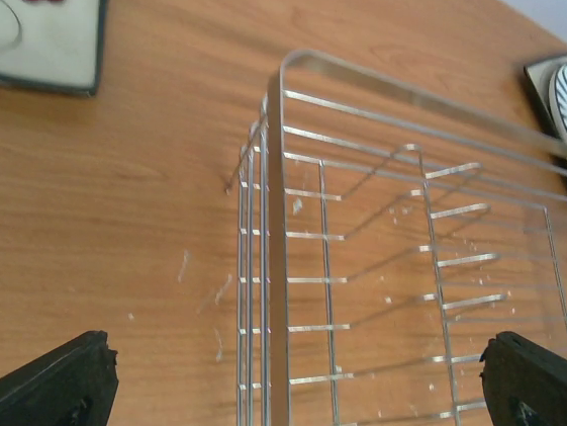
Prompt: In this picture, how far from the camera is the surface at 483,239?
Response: 403 mm.

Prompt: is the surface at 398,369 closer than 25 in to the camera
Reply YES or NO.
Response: YES.

